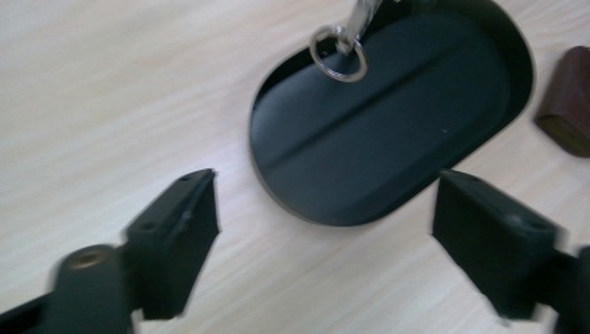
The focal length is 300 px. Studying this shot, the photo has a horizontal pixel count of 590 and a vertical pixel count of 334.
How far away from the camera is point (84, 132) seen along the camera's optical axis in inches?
9.32

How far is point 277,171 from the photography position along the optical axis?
255mm

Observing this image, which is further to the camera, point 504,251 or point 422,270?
point 422,270

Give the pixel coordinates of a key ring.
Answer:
(338, 54)

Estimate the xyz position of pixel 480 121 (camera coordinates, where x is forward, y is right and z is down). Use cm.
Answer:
(30.0, 18.5, -4.6)

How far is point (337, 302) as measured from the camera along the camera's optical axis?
0.795 ft

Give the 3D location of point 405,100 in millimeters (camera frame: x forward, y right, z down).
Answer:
(290, 106, -64)

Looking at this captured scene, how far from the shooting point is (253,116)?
261 mm

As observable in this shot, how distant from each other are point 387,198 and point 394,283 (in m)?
0.072

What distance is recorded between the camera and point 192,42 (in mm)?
268

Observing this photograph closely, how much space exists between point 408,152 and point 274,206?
0.134 meters

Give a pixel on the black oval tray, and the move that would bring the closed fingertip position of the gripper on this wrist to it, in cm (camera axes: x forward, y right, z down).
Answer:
(388,118), offset (17.0, 7.8, -5.3)

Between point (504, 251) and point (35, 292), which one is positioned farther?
point (35, 292)

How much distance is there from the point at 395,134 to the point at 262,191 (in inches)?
5.31

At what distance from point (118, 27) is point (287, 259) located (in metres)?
0.244

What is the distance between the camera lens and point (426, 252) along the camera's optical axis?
264 millimetres

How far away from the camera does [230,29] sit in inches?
10.88

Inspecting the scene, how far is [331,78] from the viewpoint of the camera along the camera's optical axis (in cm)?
28.1
